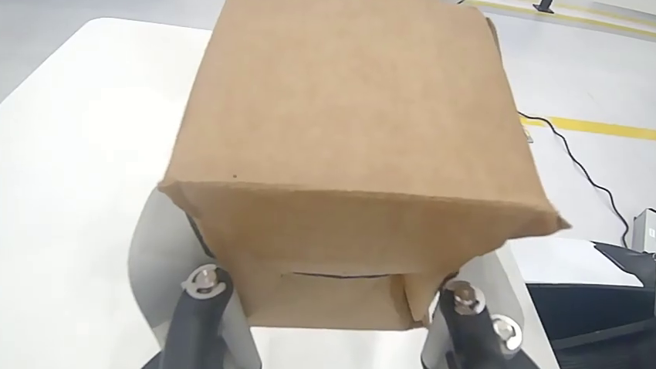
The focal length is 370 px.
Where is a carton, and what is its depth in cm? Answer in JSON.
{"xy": [346, 115], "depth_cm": 7.7}
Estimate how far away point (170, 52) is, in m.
0.558
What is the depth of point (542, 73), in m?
2.150
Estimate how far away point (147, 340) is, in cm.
27.1
